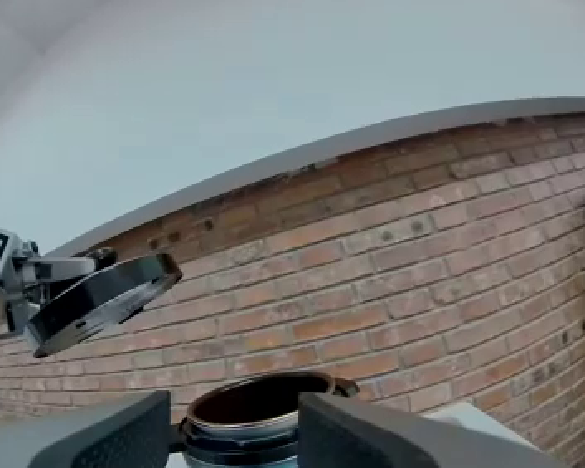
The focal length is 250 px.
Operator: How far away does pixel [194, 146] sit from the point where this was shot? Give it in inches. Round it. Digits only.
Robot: 24
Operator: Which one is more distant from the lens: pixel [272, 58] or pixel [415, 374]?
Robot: pixel [272, 58]
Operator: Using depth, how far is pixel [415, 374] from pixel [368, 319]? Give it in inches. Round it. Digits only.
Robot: 7
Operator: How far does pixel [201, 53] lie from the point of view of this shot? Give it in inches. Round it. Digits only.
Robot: 28
